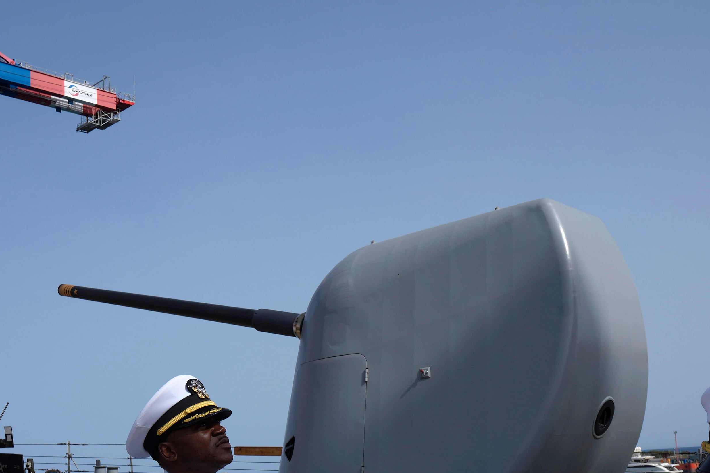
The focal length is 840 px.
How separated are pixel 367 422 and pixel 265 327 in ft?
6.46

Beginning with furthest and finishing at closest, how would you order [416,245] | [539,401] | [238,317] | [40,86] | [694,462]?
[40,86] > [694,462] > [238,317] > [416,245] > [539,401]

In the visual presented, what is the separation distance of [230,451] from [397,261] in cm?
414

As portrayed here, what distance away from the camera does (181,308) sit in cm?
886

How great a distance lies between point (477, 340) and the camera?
6.02 metres

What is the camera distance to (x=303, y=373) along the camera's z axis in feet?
22.9

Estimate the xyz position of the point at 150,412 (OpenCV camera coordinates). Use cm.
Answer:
(-65, 56, 260)

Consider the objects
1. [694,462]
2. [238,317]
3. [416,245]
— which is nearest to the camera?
[416,245]

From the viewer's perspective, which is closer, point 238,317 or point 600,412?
point 600,412

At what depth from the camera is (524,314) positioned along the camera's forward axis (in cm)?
587

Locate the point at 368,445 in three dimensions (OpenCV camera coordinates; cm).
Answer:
(10, 159, 629)

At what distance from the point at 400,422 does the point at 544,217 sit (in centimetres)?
181

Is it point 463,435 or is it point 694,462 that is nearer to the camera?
point 463,435

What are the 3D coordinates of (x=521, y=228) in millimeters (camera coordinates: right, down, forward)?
(1185, -45, 6063)

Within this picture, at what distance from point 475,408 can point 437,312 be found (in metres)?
0.78

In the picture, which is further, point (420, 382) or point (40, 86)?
point (40, 86)

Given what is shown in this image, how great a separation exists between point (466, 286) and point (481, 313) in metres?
0.24

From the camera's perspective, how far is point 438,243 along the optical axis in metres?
6.48

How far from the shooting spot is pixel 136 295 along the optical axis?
923 centimetres

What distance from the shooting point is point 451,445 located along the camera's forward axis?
5918mm

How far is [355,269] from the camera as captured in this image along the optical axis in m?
6.93

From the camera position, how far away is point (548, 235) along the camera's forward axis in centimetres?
590

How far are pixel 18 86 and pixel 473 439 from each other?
2781cm
